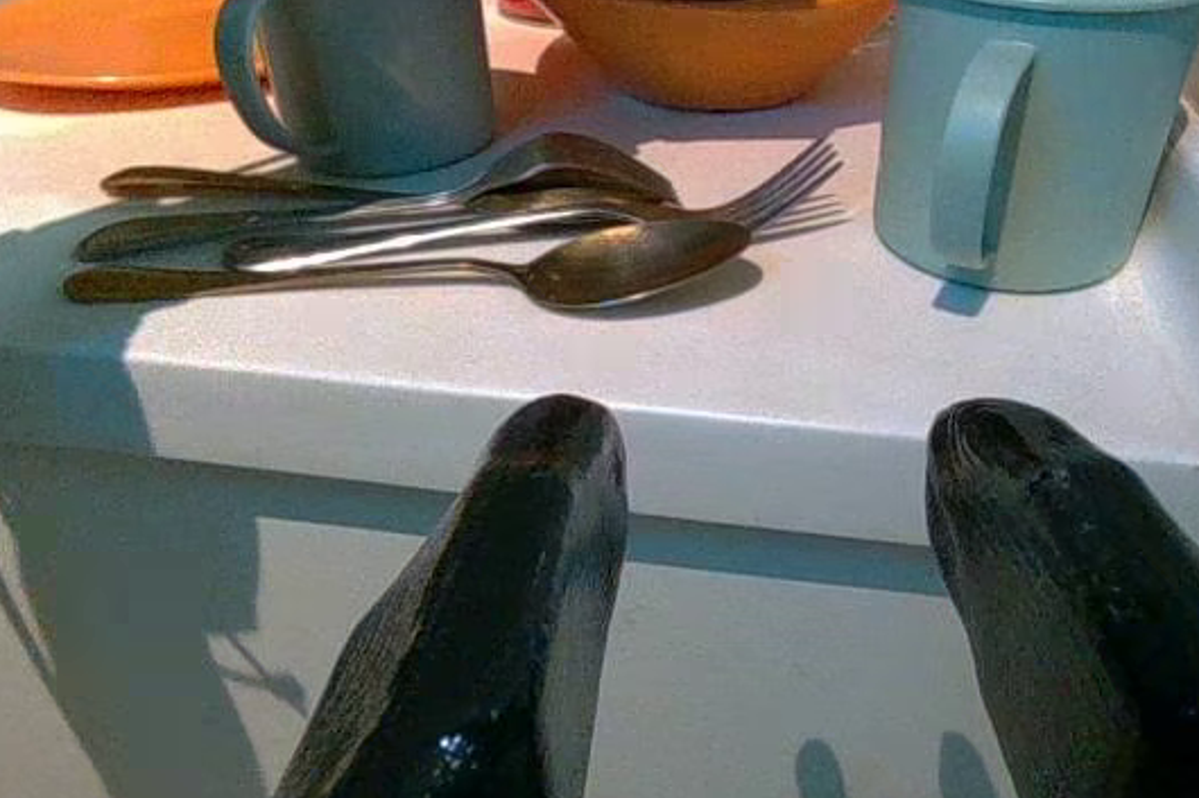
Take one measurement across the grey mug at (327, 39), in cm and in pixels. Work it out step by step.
Real size ~ 8.6 cm
Edges: (217, 52), (482, 23)
Size in the image = sqrt((482 - 217)**2 + (52 - 23)**2) = 267 px
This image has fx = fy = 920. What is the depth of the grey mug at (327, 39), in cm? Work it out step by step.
Depth = focal length * real size / size in the image = 920 * 8.6 / 267 = 29.6 cm
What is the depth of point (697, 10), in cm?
30.3
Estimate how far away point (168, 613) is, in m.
0.311
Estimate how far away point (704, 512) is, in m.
0.229
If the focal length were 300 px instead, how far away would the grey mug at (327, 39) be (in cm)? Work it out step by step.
Depth = focal length * real size / size in the image = 300 * 8.6 / 267 = 9.7 cm
